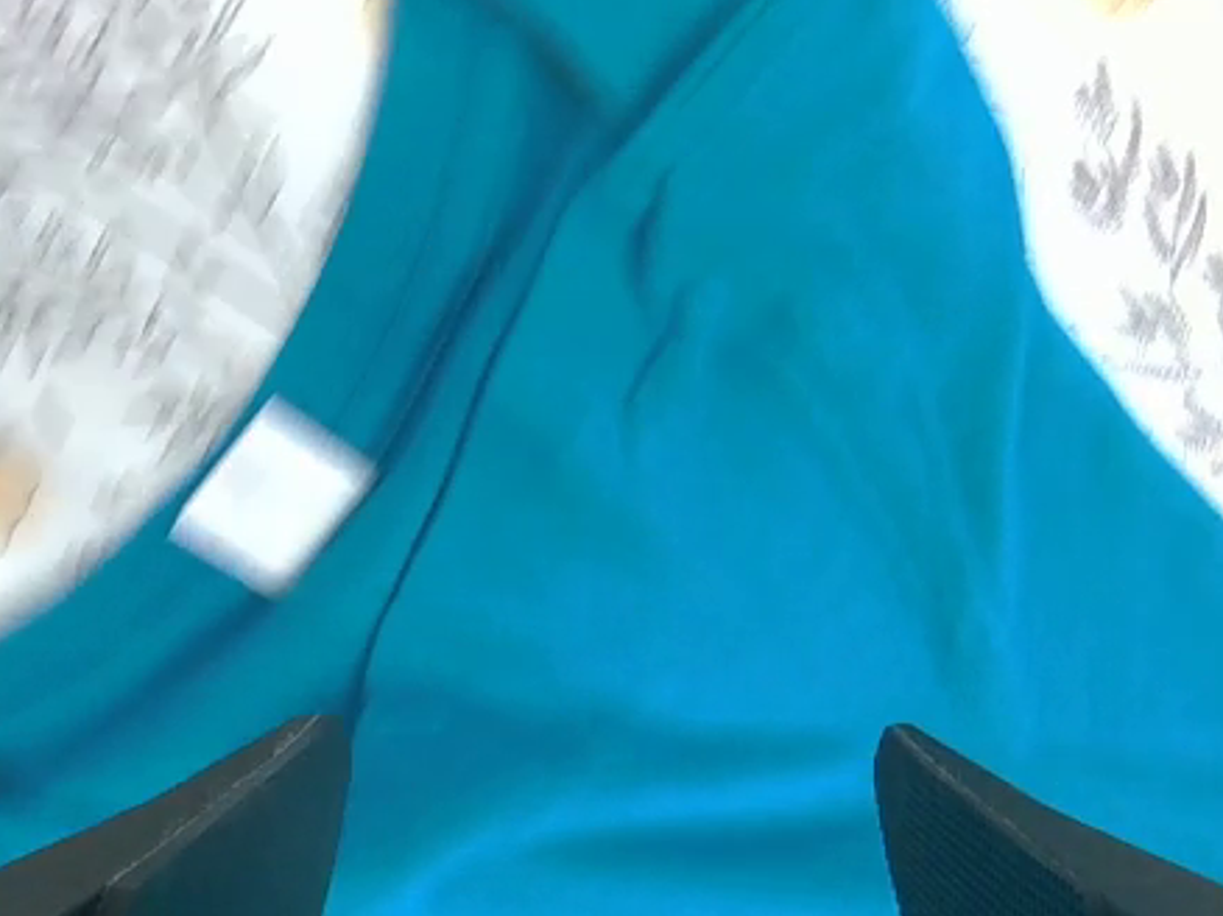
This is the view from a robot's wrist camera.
Estimate the white label at (283,490)'s real width, not how big it looks in the image. No need to be exact. Don't use digits.
Three centimetres.
What is the true 3D distance from the teal fabric at (760,478) to the white label at (283,490)? No need to be exact. Don't use digits.
Nine centimetres.
